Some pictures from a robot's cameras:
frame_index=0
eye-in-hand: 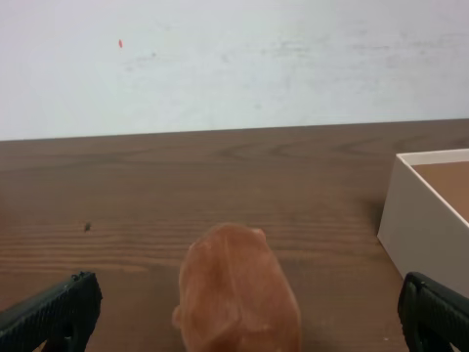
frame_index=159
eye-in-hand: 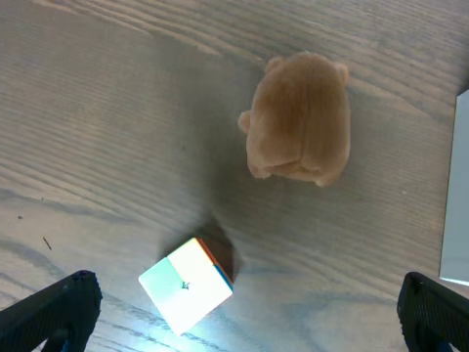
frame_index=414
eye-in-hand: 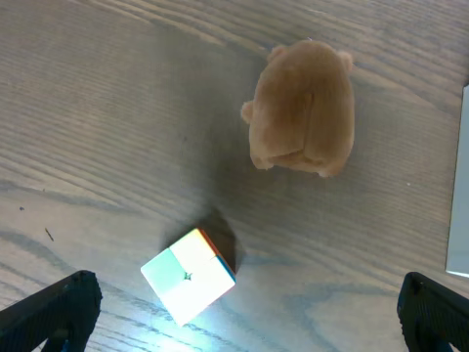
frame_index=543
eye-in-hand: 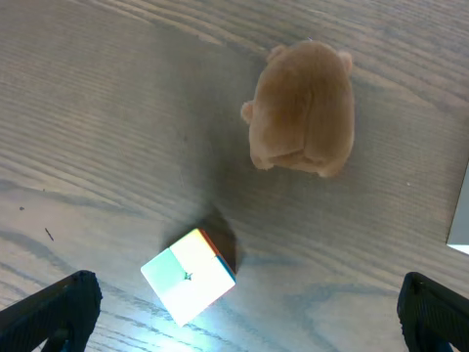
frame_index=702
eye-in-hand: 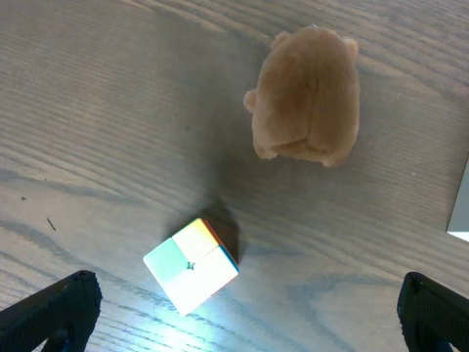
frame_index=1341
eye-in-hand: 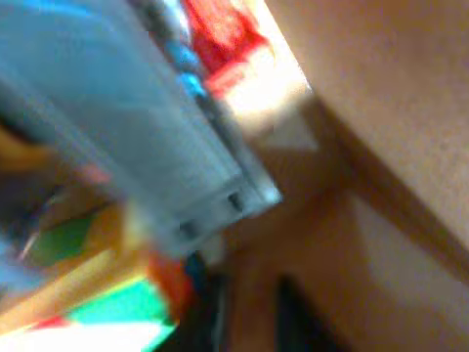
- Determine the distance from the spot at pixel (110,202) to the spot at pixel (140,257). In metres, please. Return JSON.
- {"estimate_m": 0.044}
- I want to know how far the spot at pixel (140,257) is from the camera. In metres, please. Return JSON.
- {"estimate_m": 0.089}
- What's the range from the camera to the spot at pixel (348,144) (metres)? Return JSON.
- {"estimate_m": 0.122}
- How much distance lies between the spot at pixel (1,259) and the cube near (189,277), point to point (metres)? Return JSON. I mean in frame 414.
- {"estimate_m": 0.177}
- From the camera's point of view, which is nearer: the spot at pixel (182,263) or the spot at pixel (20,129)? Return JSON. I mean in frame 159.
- {"estimate": "spot at pixel (182,263)"}
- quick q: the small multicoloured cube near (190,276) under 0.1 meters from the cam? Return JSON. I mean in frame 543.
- {"estimate": false}
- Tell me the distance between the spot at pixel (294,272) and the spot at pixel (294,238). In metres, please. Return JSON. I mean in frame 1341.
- {"estimate_m": 0.016}
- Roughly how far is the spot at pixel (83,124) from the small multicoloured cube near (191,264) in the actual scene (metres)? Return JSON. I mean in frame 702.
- {"estimate_m": 0.171}
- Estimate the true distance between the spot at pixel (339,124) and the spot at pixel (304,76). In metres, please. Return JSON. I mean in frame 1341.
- {"estimate_m": 0.022}
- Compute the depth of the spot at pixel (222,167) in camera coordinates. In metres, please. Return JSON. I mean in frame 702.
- {"estimate_m": 0.289}
